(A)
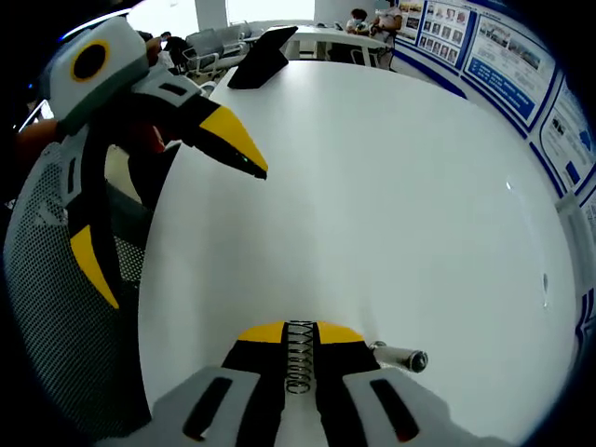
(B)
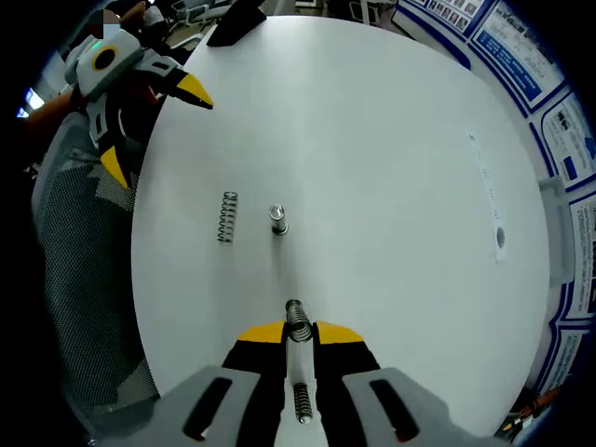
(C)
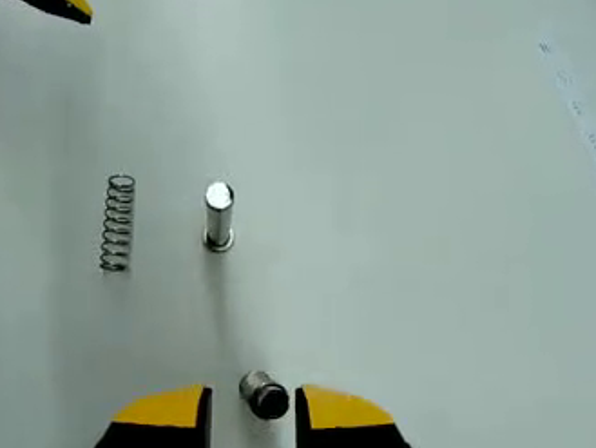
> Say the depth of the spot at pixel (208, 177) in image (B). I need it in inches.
7.9
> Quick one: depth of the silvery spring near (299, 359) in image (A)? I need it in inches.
4.6
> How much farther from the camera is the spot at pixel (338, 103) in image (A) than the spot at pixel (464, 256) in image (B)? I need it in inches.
2.1
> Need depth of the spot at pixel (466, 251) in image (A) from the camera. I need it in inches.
6.0
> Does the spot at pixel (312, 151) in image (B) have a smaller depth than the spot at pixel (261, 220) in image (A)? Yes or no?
No
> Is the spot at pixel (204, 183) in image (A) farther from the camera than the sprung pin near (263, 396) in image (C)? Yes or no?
Yes
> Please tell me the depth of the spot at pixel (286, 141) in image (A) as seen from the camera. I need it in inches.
8.3
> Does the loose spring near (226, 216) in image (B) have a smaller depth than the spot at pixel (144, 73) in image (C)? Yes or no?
Yes
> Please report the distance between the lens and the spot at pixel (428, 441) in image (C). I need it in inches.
7.5
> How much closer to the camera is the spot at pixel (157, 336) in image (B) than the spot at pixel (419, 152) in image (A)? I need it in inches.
2.0
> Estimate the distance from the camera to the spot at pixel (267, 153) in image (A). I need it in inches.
7.9
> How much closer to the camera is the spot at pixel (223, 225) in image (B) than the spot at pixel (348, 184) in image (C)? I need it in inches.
1.5
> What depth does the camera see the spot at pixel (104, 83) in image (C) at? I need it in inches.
8.6
